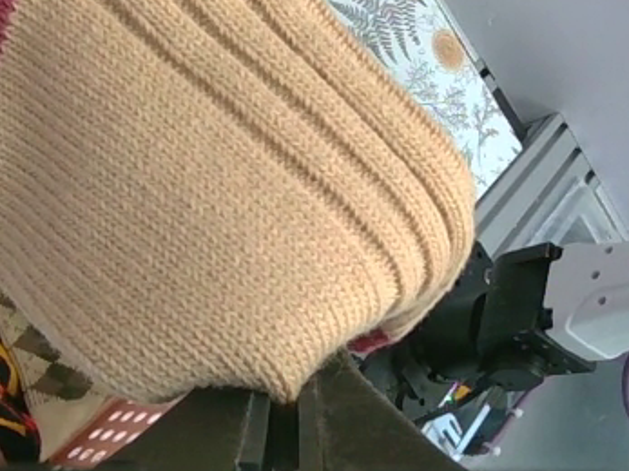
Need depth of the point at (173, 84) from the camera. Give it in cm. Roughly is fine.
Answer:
~11 cm
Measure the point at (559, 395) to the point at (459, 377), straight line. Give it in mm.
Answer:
~159 mm
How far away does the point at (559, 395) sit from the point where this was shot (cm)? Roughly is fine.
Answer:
~71 cm
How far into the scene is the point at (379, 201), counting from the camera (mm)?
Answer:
~117 mm
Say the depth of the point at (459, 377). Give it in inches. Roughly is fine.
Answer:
~24 in
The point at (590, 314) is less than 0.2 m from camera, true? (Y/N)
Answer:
N
